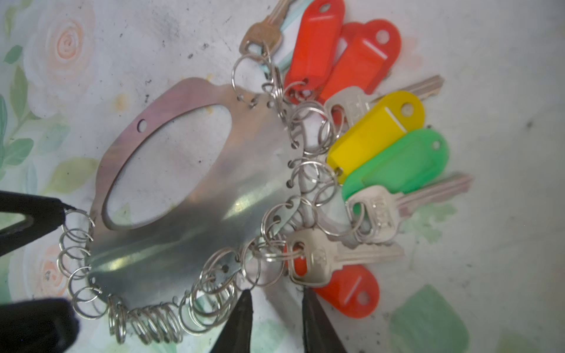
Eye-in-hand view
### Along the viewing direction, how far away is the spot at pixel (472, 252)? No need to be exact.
Approx. 8cm.

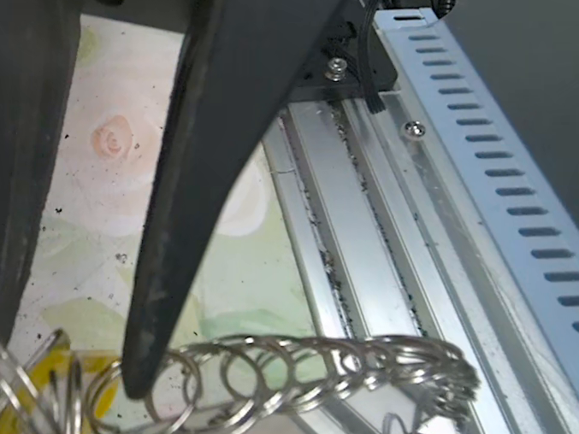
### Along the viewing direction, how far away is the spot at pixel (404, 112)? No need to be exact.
Approx. 36cm.

